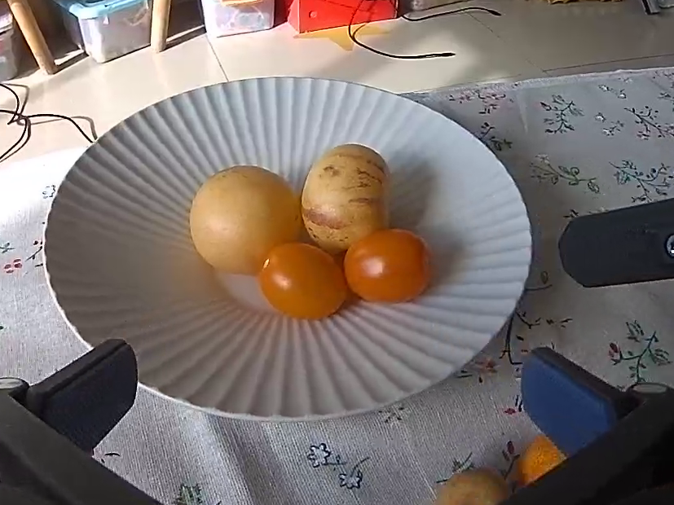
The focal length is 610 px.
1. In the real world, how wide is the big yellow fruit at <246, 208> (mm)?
48 millimetres
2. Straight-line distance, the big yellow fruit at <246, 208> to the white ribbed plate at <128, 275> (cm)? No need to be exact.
6 centimetres
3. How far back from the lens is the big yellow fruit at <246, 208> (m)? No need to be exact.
0.25 metres
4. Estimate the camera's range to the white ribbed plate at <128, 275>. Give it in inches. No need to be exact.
9 inches
